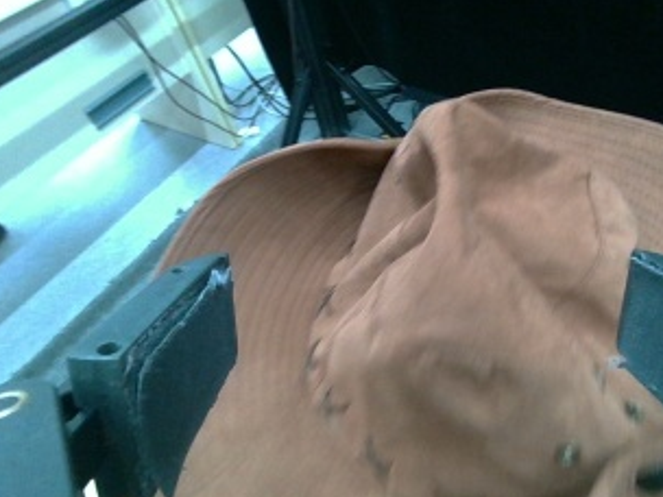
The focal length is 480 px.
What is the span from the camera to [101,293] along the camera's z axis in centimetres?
146.9

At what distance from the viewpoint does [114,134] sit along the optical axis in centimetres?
201.6

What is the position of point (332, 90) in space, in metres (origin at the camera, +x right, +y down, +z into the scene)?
(0.007, -0.507, 1.524)

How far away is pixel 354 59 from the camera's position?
62.10 inches

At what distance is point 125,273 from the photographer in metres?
1.499

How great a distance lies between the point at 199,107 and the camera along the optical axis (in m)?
1.638

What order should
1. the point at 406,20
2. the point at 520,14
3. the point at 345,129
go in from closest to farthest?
the point at 520,14
the point at 406,20
the point at 345,129

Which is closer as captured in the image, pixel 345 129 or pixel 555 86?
pixel 555 86

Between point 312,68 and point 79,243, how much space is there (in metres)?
0.950

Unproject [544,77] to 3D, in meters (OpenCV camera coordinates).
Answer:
(0.576, -0.465, 1.228)

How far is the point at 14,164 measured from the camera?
1263 mm

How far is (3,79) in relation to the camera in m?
0.922

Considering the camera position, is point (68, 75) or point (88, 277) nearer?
point (68, 75)

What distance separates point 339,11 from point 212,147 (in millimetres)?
678

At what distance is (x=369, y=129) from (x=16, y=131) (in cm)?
100.2

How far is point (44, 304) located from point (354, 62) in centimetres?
122.3

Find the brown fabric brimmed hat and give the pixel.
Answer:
[483,314]

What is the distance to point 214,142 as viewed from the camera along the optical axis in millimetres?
1821
